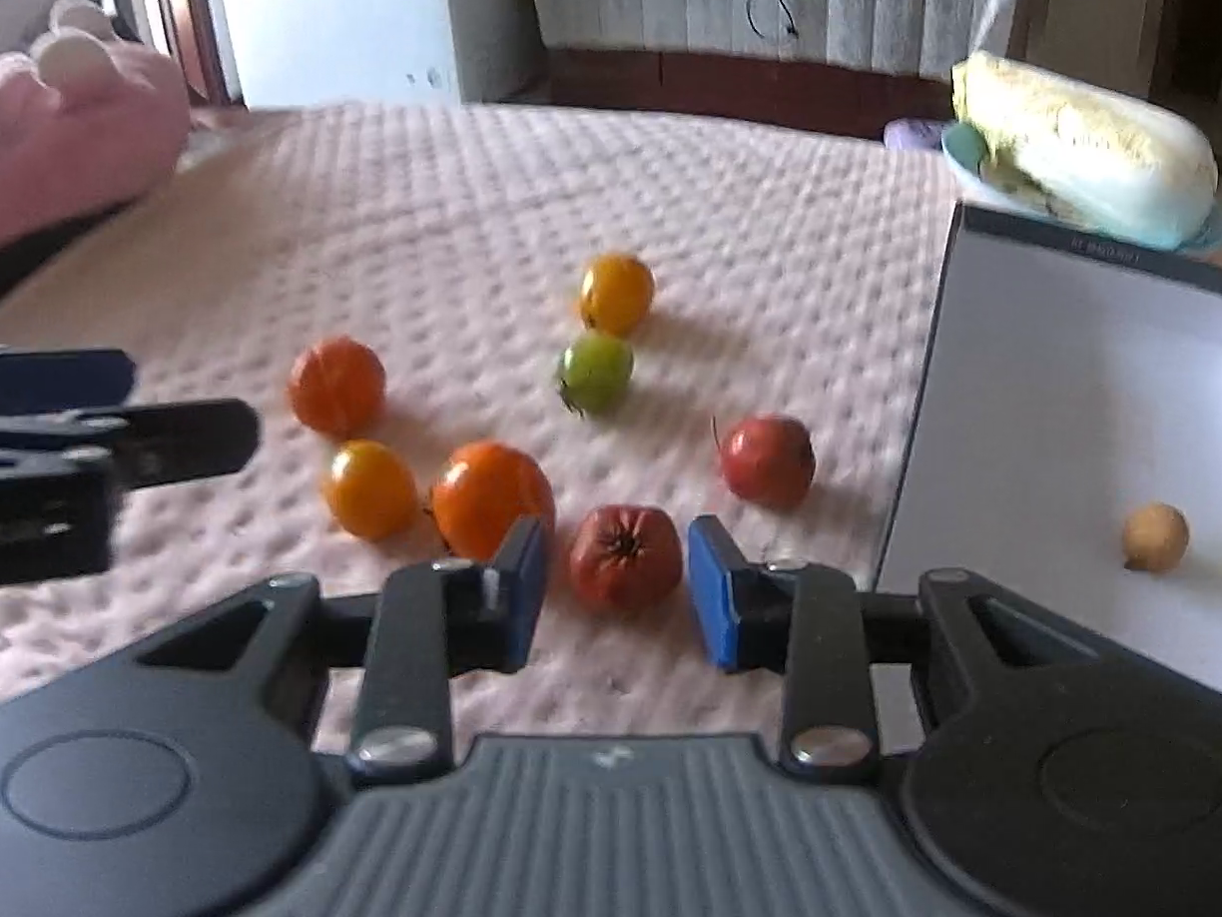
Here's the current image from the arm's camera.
Imagine looking back at the camera from the far side of the scene. Would the green grape located at [596, 366] be on your right or left compared to the small brown fruit located at [1156, 532]?
Answer: Right.
If I put my fingers on the right side of the small brown fruit located at [1156, 532], from the camera's view, are they between the small brown fruit located at [1156, 532] and the green grape located at [596, 366]?
Answer: No.
Suppose a cable pulls the small brown fruit located at [1156, 532] and the green grape located at [596, 366] toward the lens at the same speed. Does the green grape located at [596, 366] arrive first?
Answer: No.
